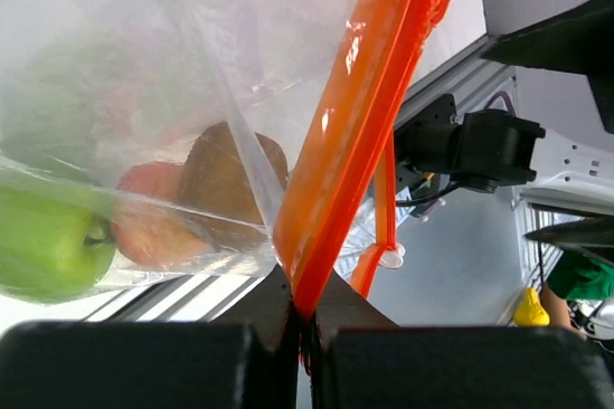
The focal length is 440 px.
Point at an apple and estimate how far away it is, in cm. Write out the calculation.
Position in the image: (30, 240)
Edges: (18, 296), (51, 198)
Span in pixels = sqrt((51 - 18)^2 + (296 - 198)^2) = 103 px
True span ≈ 6.6 cm
Depth = focal length * true span / span in pixels = 440 * 6.6 / 103 = 28.2 cm
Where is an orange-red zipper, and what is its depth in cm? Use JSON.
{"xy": [355, 112], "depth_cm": 8.6}
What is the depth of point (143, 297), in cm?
35.8
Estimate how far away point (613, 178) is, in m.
0.43
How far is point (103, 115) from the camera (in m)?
0.31
